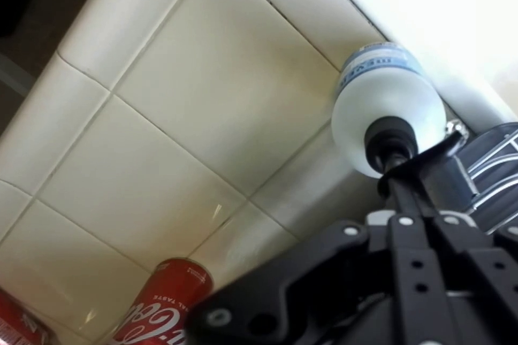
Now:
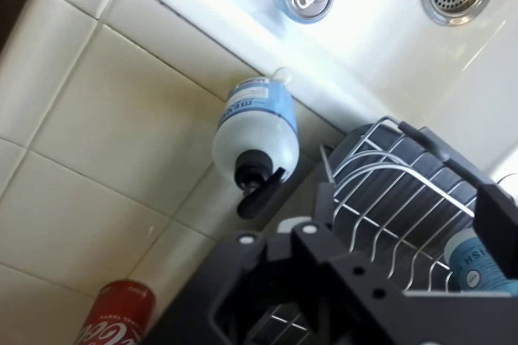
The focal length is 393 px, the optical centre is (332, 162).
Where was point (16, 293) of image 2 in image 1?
[72, 251]
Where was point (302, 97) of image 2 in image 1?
[433, 77]
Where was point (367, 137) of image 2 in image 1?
[514, 139]
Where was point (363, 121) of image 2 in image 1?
[500, 120]
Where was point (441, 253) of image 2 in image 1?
out of view
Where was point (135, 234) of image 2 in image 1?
[205, 209]
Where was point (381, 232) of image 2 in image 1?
hidden
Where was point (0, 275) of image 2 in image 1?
[60, 229]
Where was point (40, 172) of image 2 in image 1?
[120, 121]
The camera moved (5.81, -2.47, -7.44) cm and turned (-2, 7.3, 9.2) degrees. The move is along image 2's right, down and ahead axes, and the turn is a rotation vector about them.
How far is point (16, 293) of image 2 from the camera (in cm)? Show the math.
Same point in image 1: (72, 251)
Lens distortion: small
Corrected for the turn = (72, 251) rotated by (2, -7.3, -9.2) degrees = (15, 293)
Shift in x = 15 - 16 = -1 px, too small to triangulate
Estimated depth ≈ 46.2 cm
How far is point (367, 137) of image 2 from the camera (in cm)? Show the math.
Same point in image 1: (514, 139)
Lens distortion: small
Corrected for the turn = (514, 139) rotated by (2, -7.3, -9.2) degrees = (450, 103)
Shift in x = 450 - 367 = 83 px
Pixels from centre = 450 - 332 = 118 px
Depth = (focal length × move right - pixels from centre × move ahead) / shift = (393 × 5.81 - 118 × (-7.44)) / 83 = (2283.33 - (-877.92)) / 83 = 3161.25 / 83 = 38.1 cm
